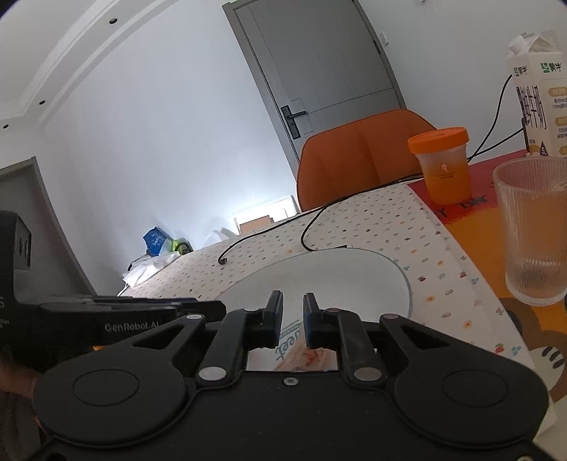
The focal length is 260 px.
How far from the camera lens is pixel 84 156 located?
1831 mm

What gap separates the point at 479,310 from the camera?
6.25 inches

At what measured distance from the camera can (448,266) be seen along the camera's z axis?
222 millimetres

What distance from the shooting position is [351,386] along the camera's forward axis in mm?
53

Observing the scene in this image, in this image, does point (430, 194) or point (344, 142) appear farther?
point (344, 142)

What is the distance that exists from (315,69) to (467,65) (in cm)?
106.3

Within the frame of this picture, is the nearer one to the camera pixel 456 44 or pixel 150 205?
pixel 456 44

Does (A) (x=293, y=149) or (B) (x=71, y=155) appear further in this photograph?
(B) (x=71, y=155)

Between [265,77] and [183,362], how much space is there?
1.818 m

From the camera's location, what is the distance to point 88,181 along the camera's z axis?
1918 millimetres

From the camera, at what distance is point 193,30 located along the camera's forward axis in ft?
4.622

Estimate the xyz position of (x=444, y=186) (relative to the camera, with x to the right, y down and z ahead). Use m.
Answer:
(0.228, -0.071, 0.343)

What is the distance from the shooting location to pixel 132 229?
206.6 centimetres

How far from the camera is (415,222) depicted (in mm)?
335

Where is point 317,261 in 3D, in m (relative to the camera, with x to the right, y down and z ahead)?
(0.028, 0.029, 0.283)

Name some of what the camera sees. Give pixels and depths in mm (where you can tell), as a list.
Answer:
- segment (305,356)
- plate (337,277): 260 mm

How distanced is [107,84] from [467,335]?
260.4 centimetres

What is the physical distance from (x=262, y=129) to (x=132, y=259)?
1702 millimetres
